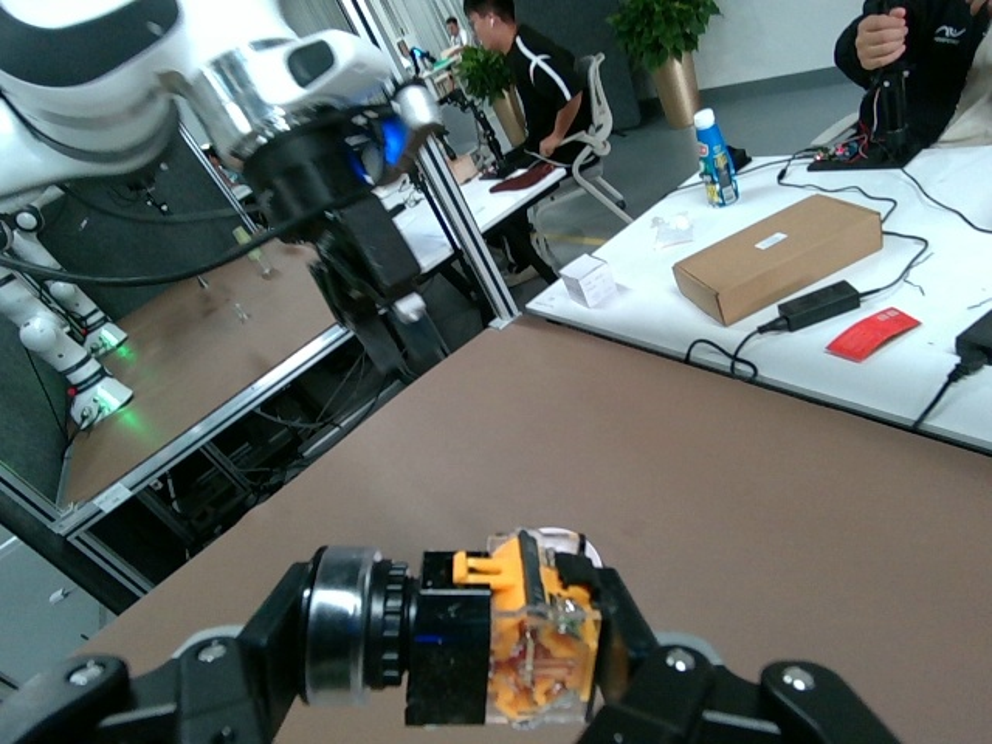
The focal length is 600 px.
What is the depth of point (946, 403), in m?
0.69
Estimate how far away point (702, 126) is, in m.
1.27
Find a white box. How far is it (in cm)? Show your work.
Location: (586, 278)
Opposite edges: (567, 291), (610, 270)
Size in pixels = √((610 − 567)² + (291 − 270)²) = 48 px
Actual size ≈ 9.9 cm
Depth = focal length × actual size ÷ size in pixels = 600 × 9.9 ÷ 48 = 123.8 cm
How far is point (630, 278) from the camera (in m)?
1.25
